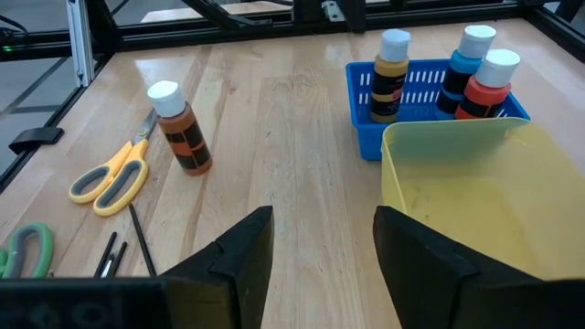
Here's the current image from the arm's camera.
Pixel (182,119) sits 10.5 in from the camera.
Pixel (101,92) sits 17.7 in from the camera.
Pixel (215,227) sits 10.8 in from the camera.
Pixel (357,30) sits 20.1 in from the camera.
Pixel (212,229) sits 10.8 in from the camera.
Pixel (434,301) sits 2.7 in from the camera.
